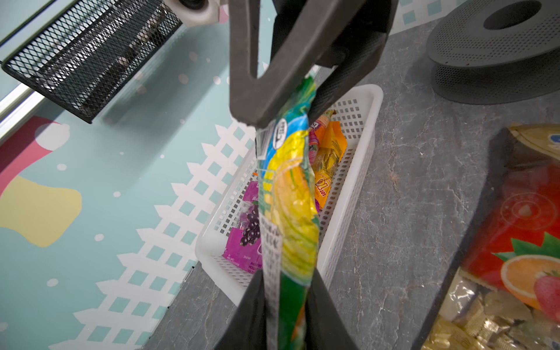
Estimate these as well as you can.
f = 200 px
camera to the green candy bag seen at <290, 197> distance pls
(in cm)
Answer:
6.8 centimeters
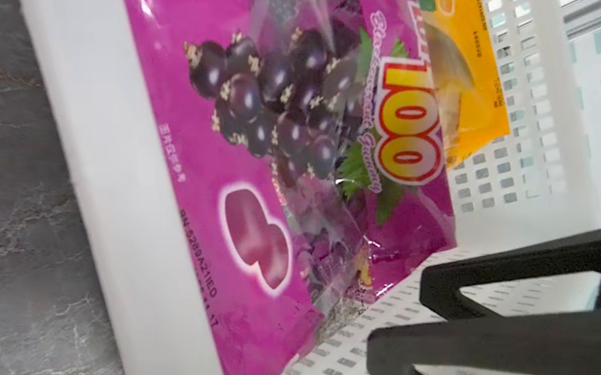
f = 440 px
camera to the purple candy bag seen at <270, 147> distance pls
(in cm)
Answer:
16.4 centimeters
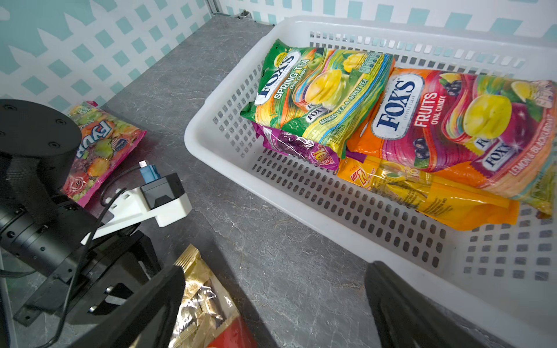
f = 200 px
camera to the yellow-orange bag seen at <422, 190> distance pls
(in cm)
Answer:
20.3 centimeters
